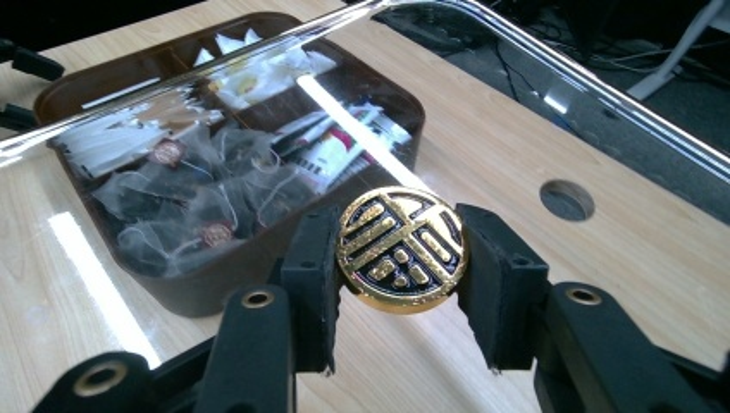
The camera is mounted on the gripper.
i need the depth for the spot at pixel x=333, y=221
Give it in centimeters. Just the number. 9.3
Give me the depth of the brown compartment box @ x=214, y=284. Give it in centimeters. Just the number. 24.0
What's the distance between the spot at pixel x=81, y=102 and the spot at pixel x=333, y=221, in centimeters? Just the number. 35.9
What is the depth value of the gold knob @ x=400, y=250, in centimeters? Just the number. 9.0
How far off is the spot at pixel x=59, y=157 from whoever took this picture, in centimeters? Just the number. 26.6
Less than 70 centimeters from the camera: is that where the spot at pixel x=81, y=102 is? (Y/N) Y
